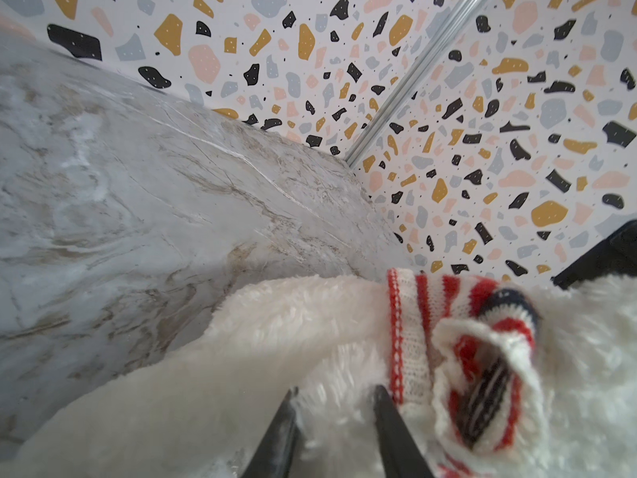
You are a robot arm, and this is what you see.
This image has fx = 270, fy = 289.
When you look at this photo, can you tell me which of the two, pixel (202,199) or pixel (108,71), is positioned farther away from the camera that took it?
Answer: pixel (108,71)
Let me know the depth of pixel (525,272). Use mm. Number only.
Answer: 619
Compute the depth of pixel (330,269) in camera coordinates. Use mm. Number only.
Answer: 467
